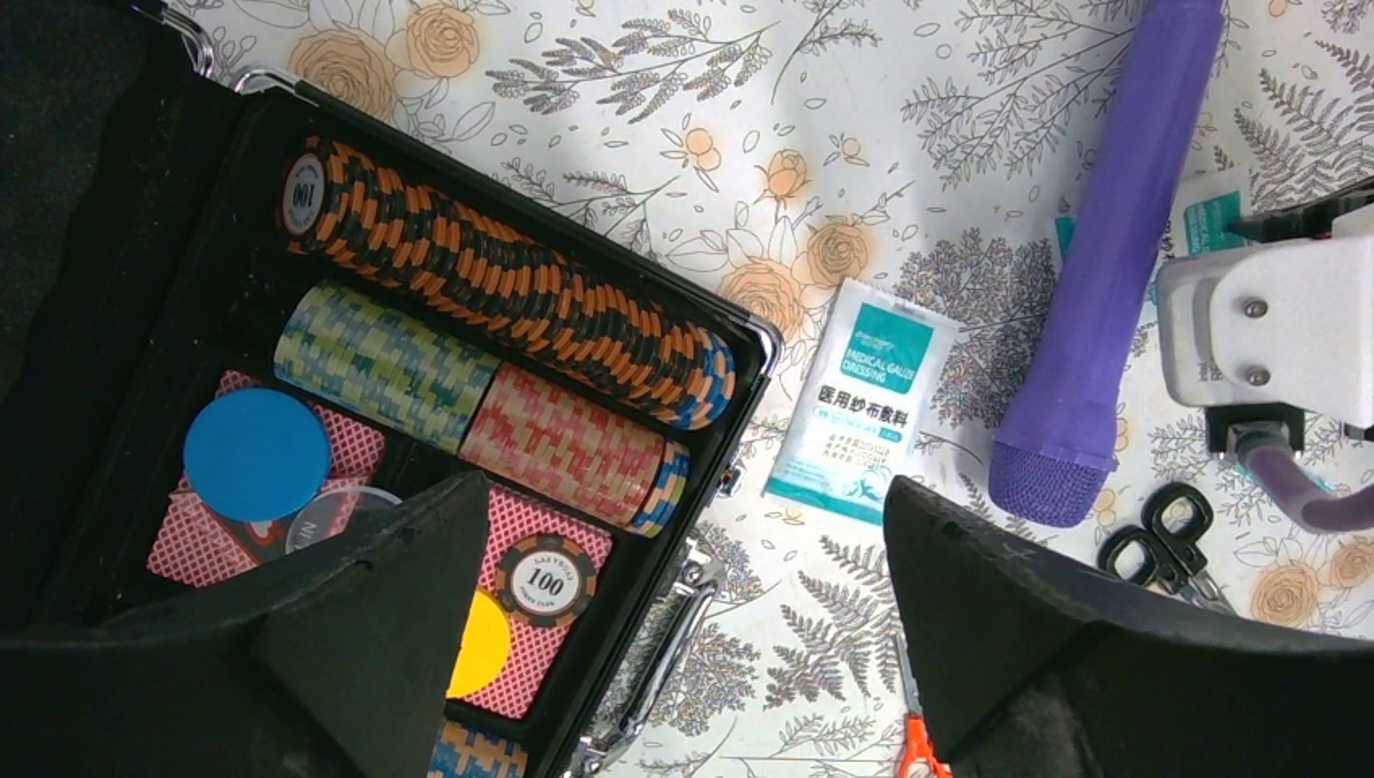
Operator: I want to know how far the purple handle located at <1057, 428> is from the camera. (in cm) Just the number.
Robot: 28.3
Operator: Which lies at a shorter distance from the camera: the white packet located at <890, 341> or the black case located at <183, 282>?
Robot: black case
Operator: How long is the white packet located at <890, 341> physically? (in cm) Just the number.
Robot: 9.8
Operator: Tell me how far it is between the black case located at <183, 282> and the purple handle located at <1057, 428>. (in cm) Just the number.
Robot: 32.4
